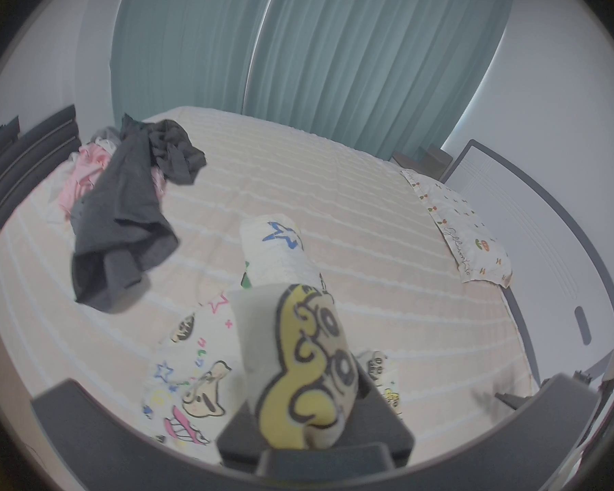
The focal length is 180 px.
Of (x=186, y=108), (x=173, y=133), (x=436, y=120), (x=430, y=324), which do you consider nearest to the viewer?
(x=430, y=324)

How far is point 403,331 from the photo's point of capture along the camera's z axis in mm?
297

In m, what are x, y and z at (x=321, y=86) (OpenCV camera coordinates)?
(0.093, -1.142, 0.998)

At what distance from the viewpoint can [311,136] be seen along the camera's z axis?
3.136 feet

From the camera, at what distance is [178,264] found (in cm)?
26.2

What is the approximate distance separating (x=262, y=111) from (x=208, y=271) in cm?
142.2

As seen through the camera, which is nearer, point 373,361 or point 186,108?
point 373,361

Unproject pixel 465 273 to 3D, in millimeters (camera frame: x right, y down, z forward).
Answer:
(522, 96, 455)

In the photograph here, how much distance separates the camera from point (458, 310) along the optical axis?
0.368 meters

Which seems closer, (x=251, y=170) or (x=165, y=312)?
(x=165, y=312)

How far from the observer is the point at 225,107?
43.96 inches

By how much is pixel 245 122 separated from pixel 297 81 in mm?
563

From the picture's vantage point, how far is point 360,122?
1.166m

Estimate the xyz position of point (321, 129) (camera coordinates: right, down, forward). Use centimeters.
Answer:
(11.3, -92.3, 125.1)

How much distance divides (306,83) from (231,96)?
1.920 ft

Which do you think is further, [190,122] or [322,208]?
[190,122]

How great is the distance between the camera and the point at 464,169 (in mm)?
902

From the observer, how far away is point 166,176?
0.368 meters

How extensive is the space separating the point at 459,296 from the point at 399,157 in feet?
4.505

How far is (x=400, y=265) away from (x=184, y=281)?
46.5 centimetres

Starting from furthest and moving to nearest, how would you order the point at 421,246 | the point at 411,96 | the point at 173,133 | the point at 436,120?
the point at 436,120 → the point at 411,96 → the point at 421,246 → the point at 173,133

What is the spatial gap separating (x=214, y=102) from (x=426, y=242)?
67.88 inches

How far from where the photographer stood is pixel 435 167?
46.58 inches
